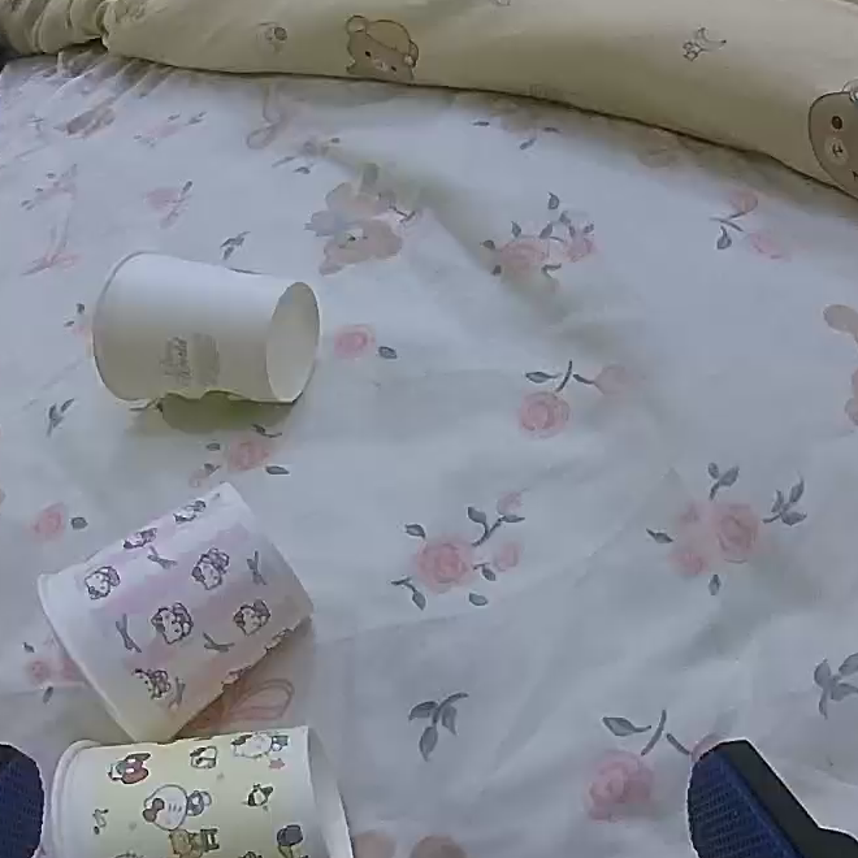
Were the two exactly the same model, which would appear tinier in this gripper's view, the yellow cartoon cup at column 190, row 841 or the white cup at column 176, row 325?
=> the white cup
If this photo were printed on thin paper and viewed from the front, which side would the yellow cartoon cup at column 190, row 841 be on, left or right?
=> left
